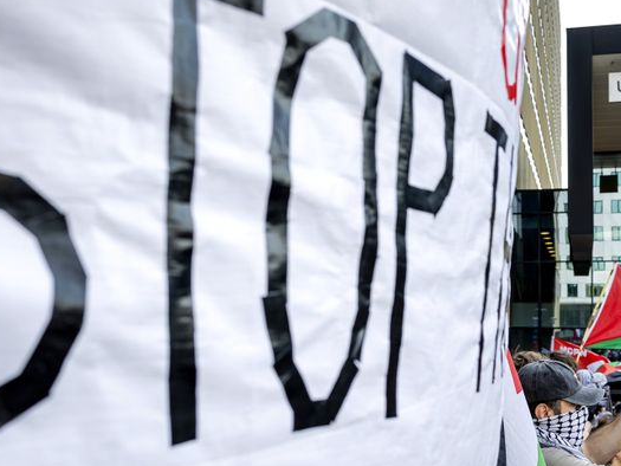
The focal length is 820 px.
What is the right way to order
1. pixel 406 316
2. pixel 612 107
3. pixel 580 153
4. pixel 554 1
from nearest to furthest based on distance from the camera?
pixel 406 316, pixel 580 153, pixel 612 107, pixel 554 1

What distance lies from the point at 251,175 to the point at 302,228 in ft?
0.28

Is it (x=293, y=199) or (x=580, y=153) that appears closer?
(x=293, y=199)

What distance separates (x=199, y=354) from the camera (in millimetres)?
732

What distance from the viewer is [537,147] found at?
33274mm

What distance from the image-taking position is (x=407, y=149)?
1.00 m

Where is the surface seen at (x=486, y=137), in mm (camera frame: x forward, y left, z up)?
(1232, -266, 144)

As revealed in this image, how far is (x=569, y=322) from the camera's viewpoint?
19.6m

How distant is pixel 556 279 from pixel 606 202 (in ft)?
9.32

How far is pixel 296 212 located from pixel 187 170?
0.14 m

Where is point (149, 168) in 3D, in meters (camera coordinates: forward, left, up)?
(0.71, 0.14, 0.05)

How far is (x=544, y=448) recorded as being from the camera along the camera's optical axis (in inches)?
99.3

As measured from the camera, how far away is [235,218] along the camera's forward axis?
0.77 metres

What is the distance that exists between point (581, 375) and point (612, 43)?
35.2ft

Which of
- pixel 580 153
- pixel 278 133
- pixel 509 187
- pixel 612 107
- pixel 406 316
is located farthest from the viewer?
pixel 612 107

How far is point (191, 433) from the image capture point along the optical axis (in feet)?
2.37

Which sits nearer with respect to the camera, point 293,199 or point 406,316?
point 293,199

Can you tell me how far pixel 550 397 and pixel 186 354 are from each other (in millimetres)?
2353

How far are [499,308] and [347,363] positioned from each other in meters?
0.61

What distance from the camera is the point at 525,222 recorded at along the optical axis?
1908cm

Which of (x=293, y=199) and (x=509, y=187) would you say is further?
(x=509, y=187)

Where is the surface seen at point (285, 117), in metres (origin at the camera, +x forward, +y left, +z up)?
(0.83, 0.02, 0.12)

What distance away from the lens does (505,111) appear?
4.45ft
